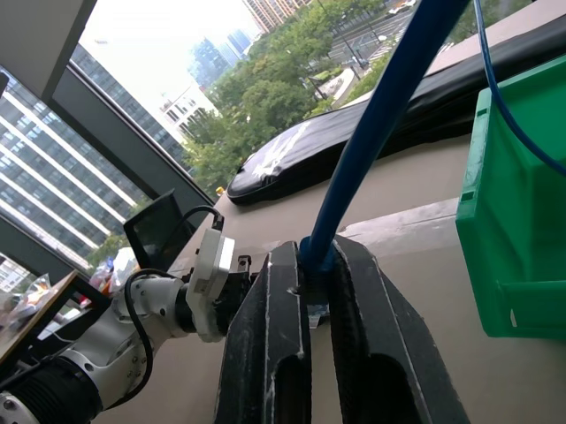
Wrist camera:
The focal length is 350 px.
What is the depth value of the spot at (195,269)? Answer in a sentence.
Answer: It's 28 centimetres away.
i need the depth for the spot at (530,227)
Tell me briefly.
Answer: 24 centimetres.
Depth order question: does the spot at (562,60) come after the spot at (269,276) going away from the camera? Reply YES or NO.
Answer: YES.
Depth-wise, which is further back, the spot at (222,245) or the spot at (279,179)? Answer in a sentence.
Answer: The spot at (279,179), it's more distant.
From the spot at (279,179), how far is the spot at (531,342)? Tell me briefly.
Answer: Approximately 45 centimetres.
